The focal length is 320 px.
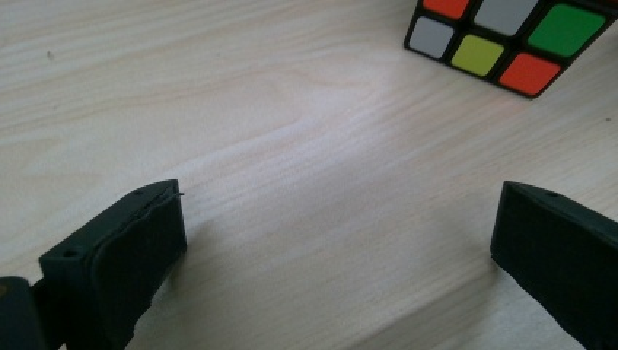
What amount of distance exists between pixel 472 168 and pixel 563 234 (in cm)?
4.8

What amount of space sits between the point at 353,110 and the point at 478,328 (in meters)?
0.08

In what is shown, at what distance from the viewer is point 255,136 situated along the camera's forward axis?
0.380 ft

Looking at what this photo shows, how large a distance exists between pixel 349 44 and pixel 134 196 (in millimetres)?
104

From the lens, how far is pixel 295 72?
129 millimetres

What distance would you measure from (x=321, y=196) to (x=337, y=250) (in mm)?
19

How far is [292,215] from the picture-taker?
0.10 m

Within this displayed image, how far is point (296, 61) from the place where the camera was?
0.13m

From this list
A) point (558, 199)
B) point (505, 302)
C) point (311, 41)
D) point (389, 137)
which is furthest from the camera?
point (311, 41)

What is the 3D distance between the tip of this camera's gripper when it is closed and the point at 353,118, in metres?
0.03

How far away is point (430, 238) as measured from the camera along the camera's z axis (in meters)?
0.10

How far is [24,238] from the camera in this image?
99mm

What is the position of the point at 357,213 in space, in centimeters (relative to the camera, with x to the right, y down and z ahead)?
(1.6, 1.2, 10.3)

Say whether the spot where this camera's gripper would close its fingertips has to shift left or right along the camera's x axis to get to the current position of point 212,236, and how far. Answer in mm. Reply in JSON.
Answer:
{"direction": "left", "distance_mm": 40}

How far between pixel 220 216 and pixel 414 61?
0.325ft

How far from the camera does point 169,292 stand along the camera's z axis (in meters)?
0.09

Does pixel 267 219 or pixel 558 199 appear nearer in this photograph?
pixel 558 199

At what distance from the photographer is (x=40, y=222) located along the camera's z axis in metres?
0.10

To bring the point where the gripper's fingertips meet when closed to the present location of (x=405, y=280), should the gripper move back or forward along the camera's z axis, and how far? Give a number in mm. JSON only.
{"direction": "back", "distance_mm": 19}

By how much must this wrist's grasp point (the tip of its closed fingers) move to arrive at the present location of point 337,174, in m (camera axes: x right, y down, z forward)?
(0.000, -0.008, -0.004)

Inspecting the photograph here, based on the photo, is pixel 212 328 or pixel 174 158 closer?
pixel 212 328

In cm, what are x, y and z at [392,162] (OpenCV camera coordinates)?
(2.9, -0.4, 11.1)

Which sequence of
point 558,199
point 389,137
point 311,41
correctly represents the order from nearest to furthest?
point 558,199, point 389,137, point 311,41

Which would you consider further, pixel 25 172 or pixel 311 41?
pixel 311 41

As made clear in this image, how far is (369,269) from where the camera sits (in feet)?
0.32

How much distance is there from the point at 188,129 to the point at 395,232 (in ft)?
0.27

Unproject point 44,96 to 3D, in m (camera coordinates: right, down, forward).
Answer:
(-0.104, -0.031, 0.123)
